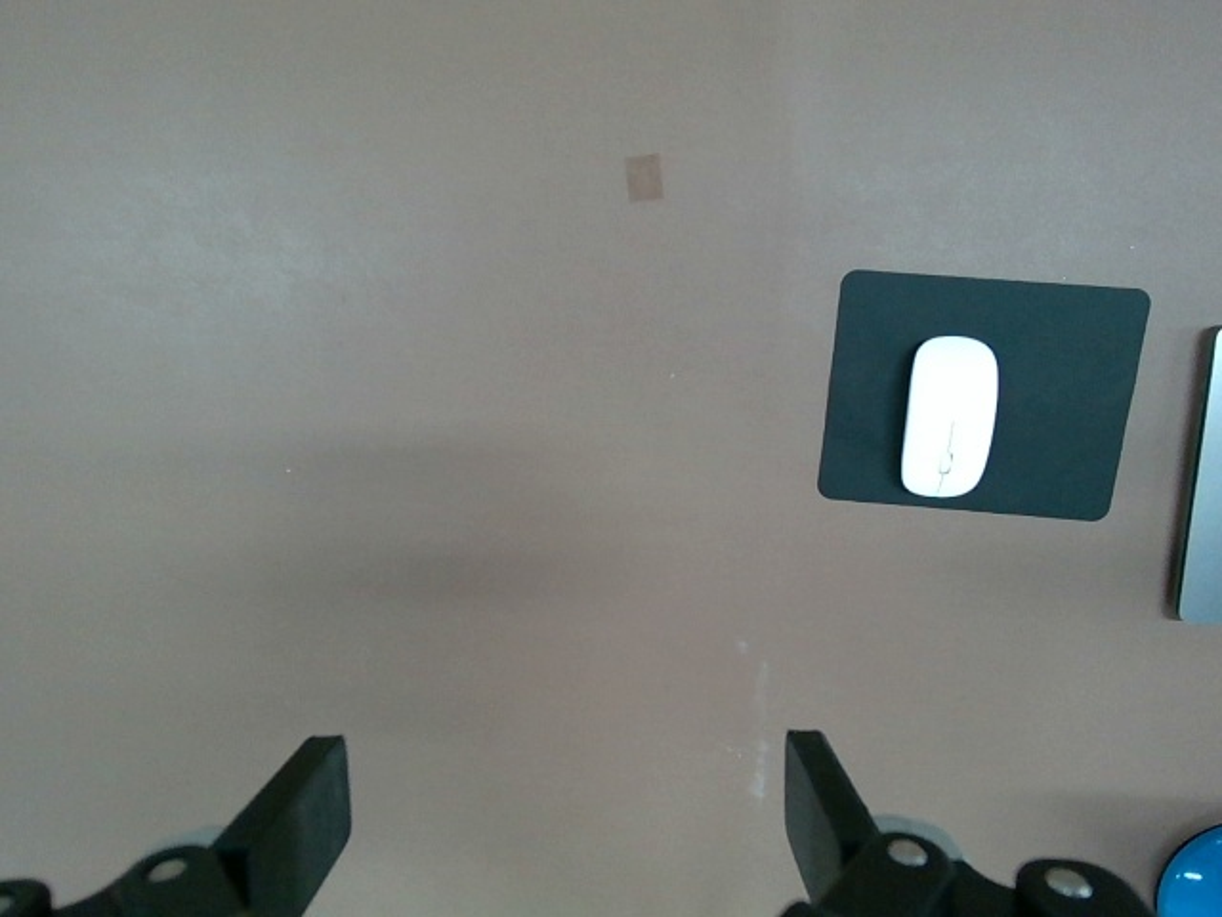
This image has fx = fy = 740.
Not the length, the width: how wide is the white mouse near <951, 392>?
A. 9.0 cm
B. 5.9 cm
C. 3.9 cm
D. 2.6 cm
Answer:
B
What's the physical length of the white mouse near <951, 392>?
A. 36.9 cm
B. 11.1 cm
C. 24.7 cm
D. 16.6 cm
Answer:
B
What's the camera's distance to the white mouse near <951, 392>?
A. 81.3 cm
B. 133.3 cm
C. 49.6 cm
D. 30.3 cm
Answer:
C
